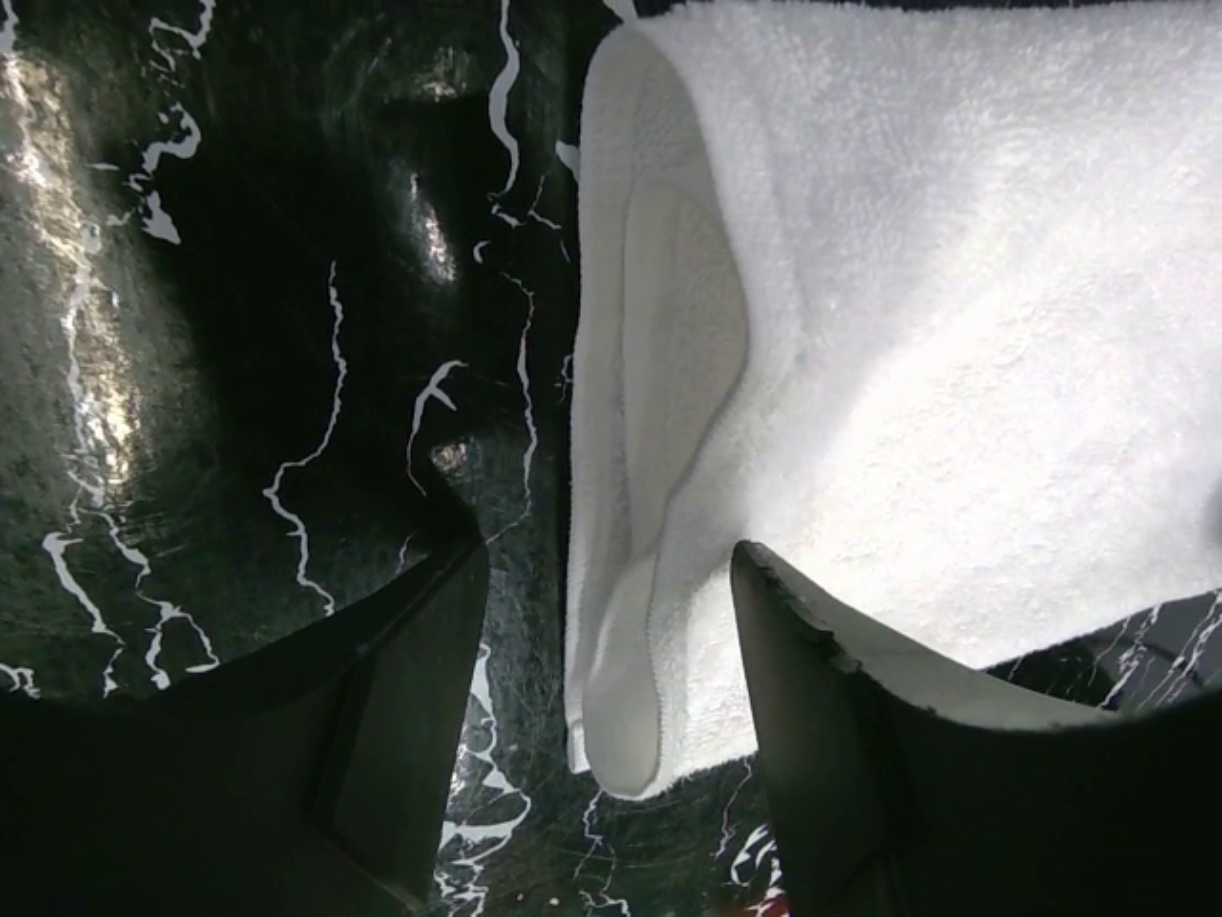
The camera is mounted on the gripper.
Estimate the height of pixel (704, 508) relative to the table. 25 mm
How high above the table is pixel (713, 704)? 23 mm
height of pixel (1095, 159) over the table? 22 mm
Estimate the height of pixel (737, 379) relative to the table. 28 mm
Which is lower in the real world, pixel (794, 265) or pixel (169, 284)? pixel (169, 284)
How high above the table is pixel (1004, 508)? 18 mm
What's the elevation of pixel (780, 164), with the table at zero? 26 mm
